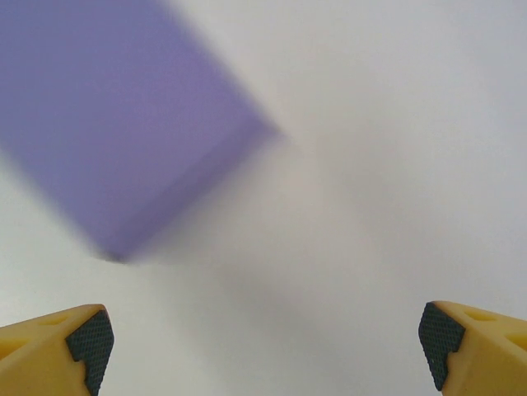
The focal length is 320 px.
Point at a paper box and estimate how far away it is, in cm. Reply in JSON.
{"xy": [123, 124], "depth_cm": 18.6}
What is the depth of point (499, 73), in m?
0.296
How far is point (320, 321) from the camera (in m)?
0.208
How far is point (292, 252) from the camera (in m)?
0.208
